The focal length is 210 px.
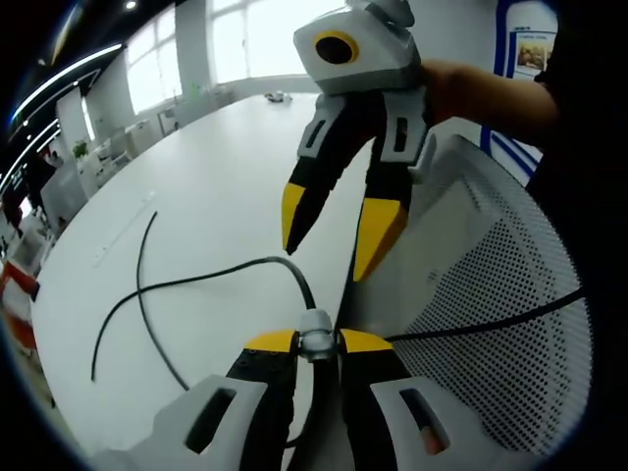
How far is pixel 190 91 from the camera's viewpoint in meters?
1.860

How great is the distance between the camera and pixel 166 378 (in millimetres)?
180

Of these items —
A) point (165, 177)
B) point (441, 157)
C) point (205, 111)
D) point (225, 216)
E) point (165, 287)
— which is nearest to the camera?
point (441, 157)

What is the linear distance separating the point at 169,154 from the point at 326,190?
0.917 m

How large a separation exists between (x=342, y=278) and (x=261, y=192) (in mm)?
275

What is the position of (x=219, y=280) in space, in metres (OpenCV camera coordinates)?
(-0.154, 0.067, 0.299)

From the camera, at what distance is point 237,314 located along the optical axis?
262 millimetres

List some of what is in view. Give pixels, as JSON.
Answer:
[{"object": "cable", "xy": [196, 279]}, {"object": "mesh chair", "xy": [490, 255]}]

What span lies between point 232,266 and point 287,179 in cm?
26.5

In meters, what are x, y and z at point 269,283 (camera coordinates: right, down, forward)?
(-0.070, 0.067, 0.299)

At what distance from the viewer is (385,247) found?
10.5 centimetres

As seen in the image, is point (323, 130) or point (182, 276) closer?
point (323, 130)

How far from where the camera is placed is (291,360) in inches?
3.05

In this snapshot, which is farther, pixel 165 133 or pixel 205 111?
pixel 165 133

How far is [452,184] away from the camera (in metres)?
0.175

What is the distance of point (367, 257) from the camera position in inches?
4.10

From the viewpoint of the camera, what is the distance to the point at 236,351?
8.88 inches

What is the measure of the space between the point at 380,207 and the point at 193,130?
4.125 ft
